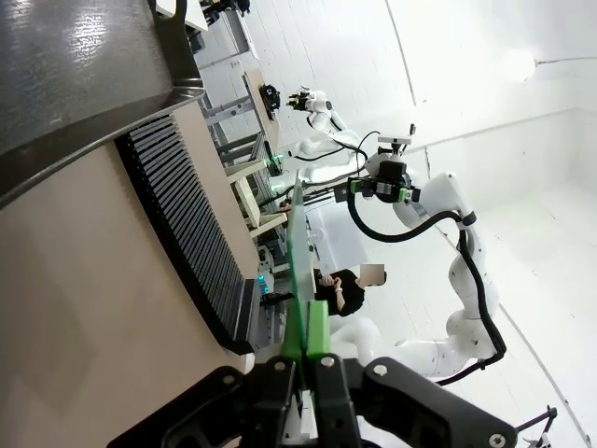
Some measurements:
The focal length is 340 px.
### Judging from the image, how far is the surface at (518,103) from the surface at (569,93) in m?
Straight line: 1.15 m.

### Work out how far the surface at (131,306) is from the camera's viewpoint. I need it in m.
I'd say 0.32 m.

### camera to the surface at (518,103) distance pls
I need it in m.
It's about 3.87 m away.

